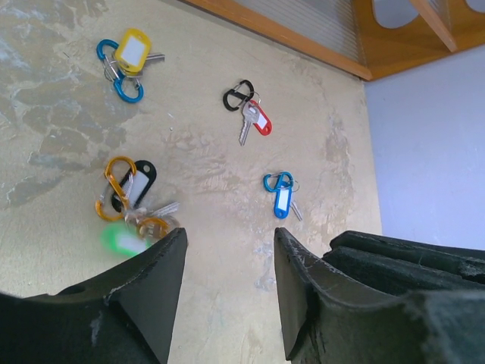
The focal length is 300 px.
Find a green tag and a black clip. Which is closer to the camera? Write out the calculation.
Green tag: pixel (120, 238), depth ≈ 22.9 cm
Black clip: pixel (245, 98), depth ≈ 33.4 cm
Compare the depths: 22.9 < 33.4
Closer to the camera: green tag
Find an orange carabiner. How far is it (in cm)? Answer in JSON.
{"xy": [114, 183], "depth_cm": 22.4}
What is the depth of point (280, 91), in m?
0.389
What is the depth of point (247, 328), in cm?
31.4
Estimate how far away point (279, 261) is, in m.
0.123
